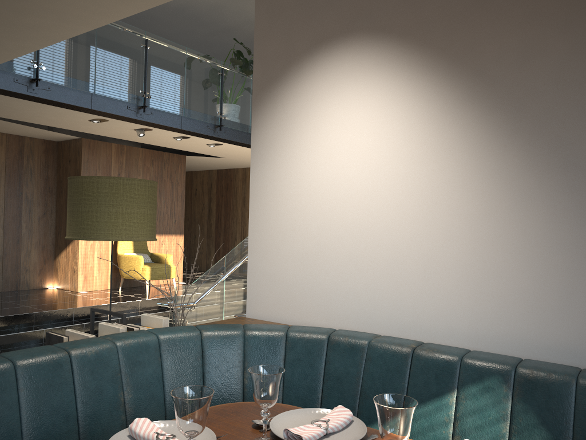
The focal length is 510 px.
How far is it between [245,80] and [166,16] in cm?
372

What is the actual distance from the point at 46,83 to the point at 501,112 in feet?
18.9

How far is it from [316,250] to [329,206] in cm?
20

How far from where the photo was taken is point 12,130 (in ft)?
27.2

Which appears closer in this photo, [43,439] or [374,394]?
[43,439]

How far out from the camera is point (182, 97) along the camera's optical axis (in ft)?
25.1

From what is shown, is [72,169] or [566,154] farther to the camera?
[72,169]

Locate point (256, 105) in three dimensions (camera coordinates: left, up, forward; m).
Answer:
(0.18, 0.60, 2.49)

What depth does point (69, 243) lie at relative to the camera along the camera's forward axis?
9.03m

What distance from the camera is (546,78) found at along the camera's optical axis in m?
1.72

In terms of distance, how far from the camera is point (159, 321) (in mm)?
2261

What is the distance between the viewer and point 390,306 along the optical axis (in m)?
2.04

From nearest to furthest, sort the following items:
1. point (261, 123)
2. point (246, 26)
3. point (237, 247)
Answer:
point (261, 123) → point (237, 247) → point (246, 26)

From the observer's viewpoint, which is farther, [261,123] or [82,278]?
[82,278]

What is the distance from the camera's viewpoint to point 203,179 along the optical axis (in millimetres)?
13537

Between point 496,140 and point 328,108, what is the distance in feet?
2.43

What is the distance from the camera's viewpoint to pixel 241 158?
10.9m

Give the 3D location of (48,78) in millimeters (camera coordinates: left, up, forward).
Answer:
(2888, 1758, 6004)

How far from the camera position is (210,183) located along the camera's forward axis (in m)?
13.4

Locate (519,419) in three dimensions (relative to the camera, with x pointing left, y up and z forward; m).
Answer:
(-0.68, -0.58, 1.54)

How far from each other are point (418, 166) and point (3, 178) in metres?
8.54

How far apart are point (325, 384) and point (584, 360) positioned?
0.88m

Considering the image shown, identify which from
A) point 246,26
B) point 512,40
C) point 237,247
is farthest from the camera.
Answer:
point 246,26
